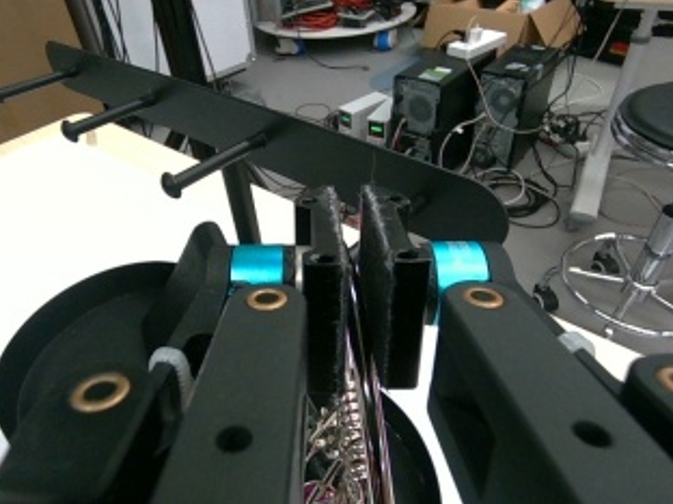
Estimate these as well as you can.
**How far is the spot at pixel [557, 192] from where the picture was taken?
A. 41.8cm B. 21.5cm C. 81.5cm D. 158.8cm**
D

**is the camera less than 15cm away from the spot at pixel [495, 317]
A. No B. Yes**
B

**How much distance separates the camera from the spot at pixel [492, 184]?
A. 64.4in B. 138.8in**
A

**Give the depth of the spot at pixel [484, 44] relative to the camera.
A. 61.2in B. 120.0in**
A

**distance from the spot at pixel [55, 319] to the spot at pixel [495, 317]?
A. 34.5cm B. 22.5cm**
A

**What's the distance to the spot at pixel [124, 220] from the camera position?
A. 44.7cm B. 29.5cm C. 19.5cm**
A

